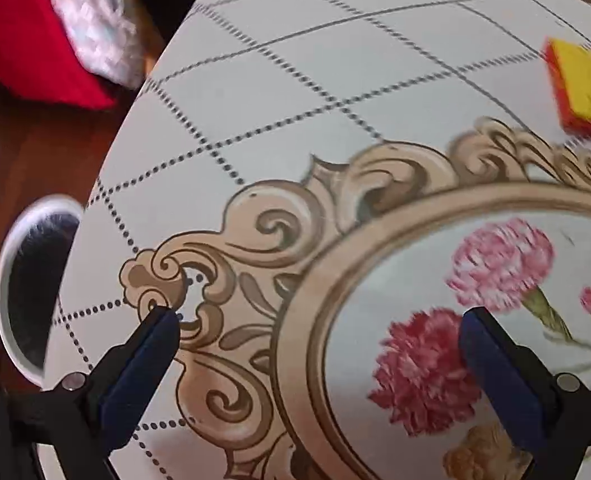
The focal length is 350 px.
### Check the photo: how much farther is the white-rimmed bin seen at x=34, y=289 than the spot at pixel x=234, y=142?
27.3 centimeters

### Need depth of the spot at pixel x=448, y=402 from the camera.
10.6 centimeters

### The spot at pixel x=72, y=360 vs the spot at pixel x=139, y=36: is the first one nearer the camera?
Yes

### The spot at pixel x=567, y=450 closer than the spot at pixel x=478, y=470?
Yes

